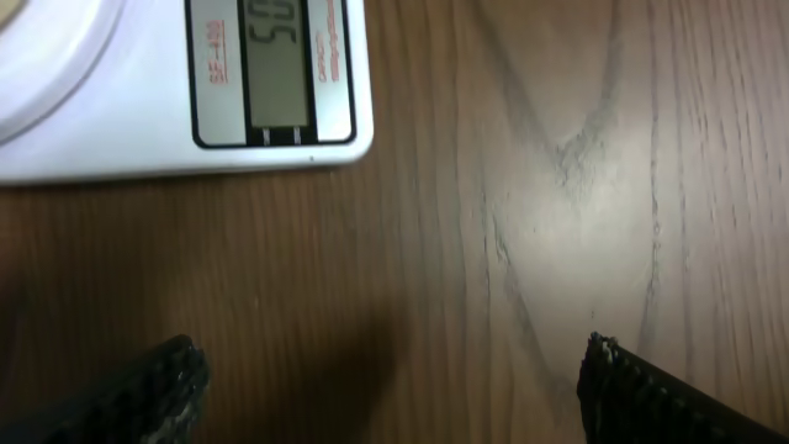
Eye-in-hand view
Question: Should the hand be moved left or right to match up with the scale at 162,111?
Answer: Left.

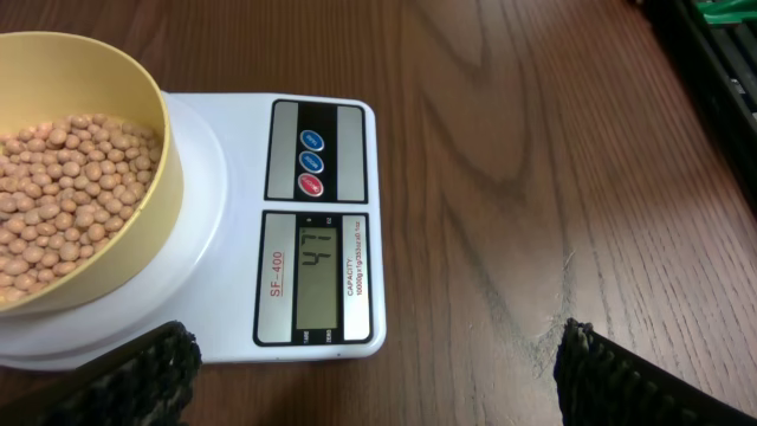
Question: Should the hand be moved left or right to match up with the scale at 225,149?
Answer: Left.

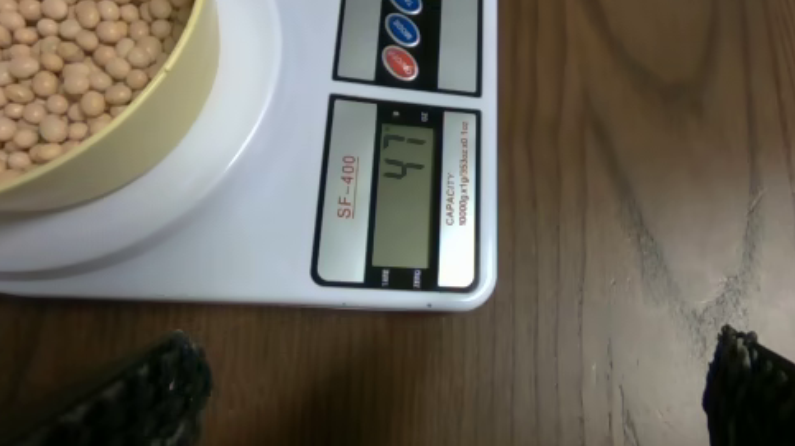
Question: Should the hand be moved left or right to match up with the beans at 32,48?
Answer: Left.

